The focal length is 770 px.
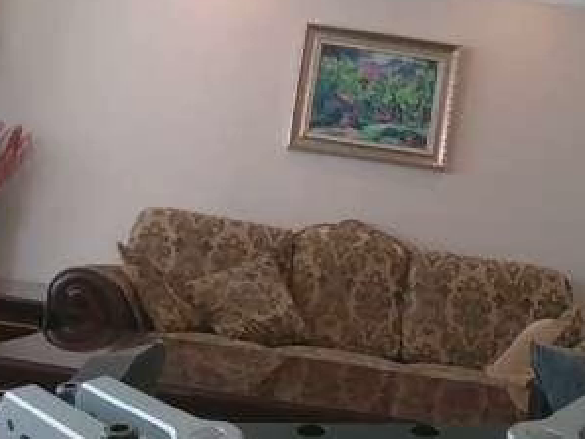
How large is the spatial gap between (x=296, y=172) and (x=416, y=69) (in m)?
0.804

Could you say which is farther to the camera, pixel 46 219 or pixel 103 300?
pixel 46 219

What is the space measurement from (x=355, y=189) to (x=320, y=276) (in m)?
0.558

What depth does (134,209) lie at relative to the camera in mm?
3902

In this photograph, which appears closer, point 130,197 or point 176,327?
point 176,327

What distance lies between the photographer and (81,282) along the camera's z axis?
2925 mm

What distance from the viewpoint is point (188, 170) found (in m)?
3.905

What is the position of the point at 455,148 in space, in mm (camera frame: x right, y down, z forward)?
(826, -361, 3871)

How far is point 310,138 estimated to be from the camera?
389.0 centimetres

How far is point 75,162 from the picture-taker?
392.1cm

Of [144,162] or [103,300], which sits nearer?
[103,300]

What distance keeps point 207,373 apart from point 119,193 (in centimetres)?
212.6

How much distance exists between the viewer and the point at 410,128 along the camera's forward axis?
387.8 centimetres

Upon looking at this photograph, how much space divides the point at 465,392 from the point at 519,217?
1787 millimetres

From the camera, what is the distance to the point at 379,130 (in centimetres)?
388.3

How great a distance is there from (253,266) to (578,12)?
83.65 inches

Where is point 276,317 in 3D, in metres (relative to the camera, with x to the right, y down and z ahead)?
(-0.065, 0.415, 3.313)

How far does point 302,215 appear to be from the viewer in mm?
3878

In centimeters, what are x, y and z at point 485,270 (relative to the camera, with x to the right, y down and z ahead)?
(88.7, 23.3, 354.2)

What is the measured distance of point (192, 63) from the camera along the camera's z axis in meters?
3.933

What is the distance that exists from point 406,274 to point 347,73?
1.075 m
